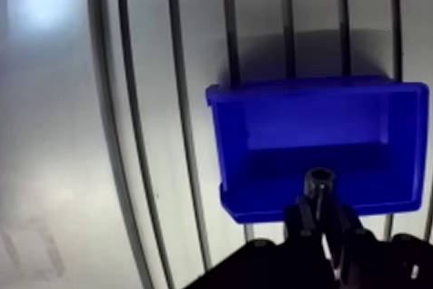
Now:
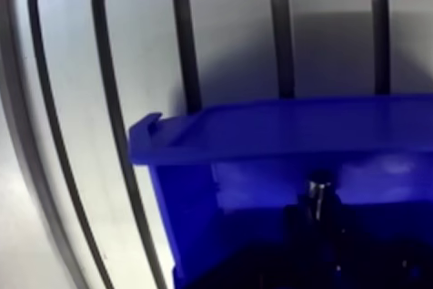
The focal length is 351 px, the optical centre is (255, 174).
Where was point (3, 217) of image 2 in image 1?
[72, 170]
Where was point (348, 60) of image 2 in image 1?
[326, 57]
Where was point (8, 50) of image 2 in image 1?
[99, 42]
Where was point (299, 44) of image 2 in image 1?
[298, 48]
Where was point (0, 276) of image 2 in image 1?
[53, 228]
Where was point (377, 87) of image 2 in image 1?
[343, 73]
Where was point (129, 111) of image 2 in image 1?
[192, 87]
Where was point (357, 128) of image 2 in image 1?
[333, 84]
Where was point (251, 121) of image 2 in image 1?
[277, 85]
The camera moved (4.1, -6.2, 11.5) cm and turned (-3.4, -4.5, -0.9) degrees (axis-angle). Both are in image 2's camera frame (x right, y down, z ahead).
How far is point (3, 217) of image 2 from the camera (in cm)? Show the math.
Match in image 1: (72, 170)
Lens distortion: too large to triangulate
Depth by eye: about 22.8 cm
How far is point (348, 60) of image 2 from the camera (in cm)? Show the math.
Match in image 1: (326, 57)
Lens distortion: too large to triangulate
Depth by eye: about 16.4 cm
